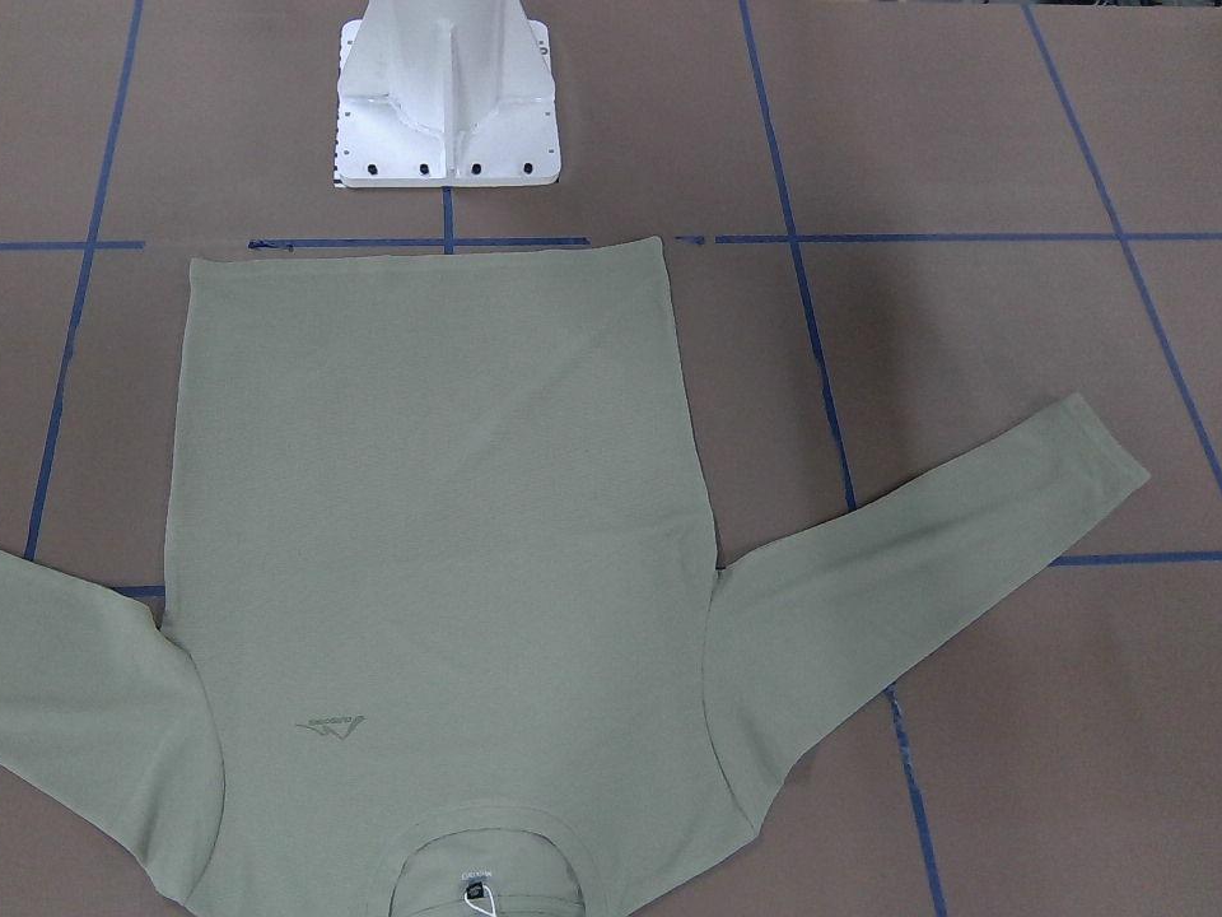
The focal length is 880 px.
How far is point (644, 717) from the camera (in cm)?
78.0
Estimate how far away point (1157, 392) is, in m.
0.961
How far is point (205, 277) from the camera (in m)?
0.956
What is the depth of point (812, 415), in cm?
92.7
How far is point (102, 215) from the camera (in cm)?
99.4
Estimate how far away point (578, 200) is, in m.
1.034
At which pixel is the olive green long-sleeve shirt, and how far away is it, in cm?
(435, 622), 81.0 cm
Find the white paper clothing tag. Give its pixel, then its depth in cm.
(479, 897), 71.7 cm
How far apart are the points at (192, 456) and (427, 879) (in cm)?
45.3
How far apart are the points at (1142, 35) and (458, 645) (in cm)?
124.0
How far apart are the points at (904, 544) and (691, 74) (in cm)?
65.7
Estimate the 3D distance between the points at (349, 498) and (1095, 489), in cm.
75.3
